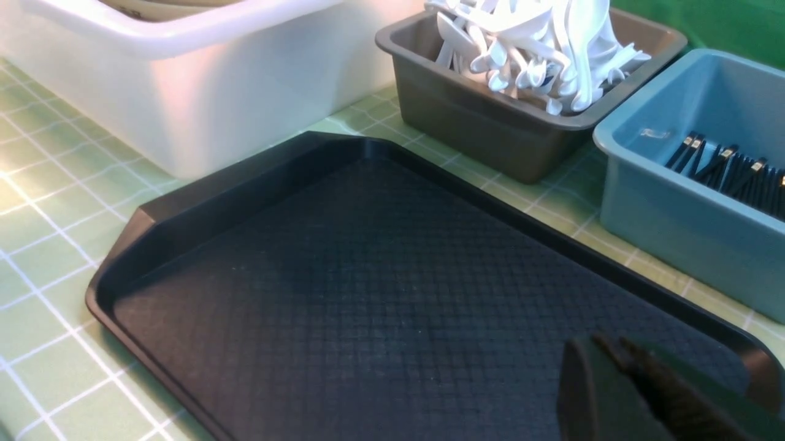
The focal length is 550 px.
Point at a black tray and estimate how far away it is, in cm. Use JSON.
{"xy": [367, 288], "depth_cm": 40.8}
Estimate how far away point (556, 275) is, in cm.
43.8
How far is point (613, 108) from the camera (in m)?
0.476
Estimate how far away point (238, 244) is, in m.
0.430
